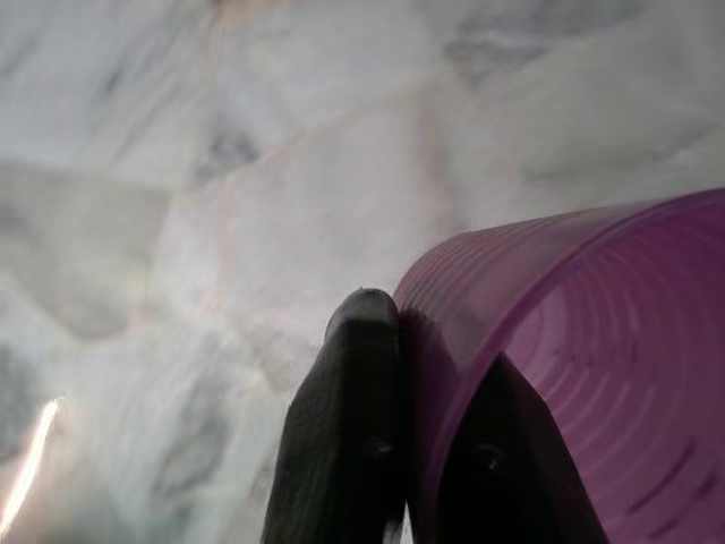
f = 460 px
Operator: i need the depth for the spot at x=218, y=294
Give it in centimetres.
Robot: 70.8
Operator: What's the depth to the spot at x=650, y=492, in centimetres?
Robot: 10.8
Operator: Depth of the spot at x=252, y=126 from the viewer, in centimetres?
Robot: 70.0
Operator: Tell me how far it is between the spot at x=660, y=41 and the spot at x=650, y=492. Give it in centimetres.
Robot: 89.0
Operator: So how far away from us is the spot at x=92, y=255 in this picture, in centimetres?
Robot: 77.5
